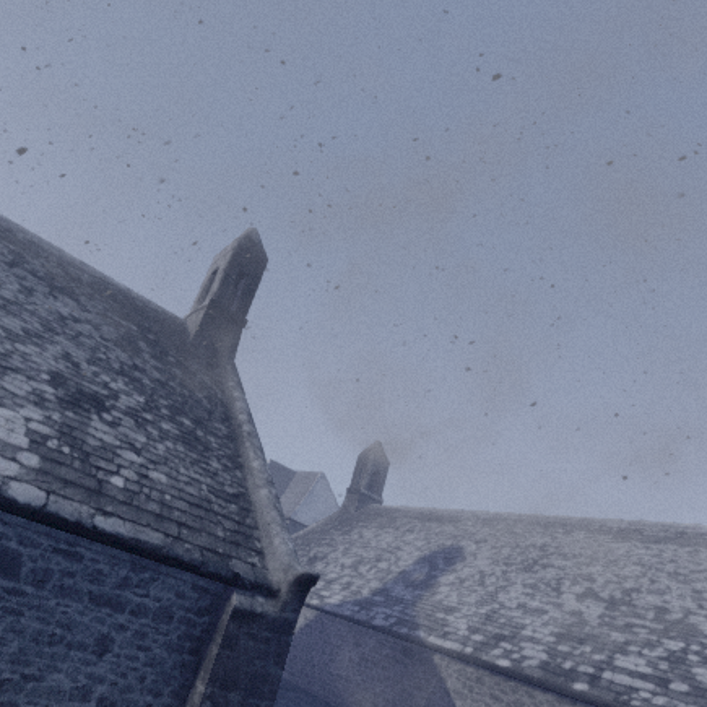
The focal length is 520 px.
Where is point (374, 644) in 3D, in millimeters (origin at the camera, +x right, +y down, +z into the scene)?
(666, 9938, 17080)

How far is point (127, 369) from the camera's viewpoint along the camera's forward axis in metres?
10.4

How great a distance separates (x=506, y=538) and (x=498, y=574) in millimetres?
3068

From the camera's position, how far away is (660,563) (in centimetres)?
1706

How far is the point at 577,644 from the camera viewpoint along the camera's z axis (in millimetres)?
13881

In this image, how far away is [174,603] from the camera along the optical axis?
7.06 m

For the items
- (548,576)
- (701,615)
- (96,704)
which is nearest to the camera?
(96,704)

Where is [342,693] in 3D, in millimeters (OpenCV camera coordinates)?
(-425, 11684, 16959)

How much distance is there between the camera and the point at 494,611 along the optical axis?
53.4 ft

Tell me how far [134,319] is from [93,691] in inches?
338

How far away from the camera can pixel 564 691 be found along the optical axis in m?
12.4

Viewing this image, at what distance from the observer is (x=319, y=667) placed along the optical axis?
18235 mm

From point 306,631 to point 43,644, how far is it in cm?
1572

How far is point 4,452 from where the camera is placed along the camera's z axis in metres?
6.39

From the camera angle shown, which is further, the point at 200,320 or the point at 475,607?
the point at 475,607

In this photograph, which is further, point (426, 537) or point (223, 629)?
point (426, 537)

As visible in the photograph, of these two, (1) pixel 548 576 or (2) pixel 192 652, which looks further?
(1) pixel 548 576

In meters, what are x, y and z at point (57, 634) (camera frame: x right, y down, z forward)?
(-3.81, 3.63, 6.02)

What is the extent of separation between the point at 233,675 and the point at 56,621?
103 inches

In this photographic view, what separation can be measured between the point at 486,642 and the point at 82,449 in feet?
42.2

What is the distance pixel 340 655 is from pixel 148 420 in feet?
43.4

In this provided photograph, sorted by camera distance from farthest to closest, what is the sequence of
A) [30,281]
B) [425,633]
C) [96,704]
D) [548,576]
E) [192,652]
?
[548,576] > [425,633] > [30,281] > [192,652] > [96,704]

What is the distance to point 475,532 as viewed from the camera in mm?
22784
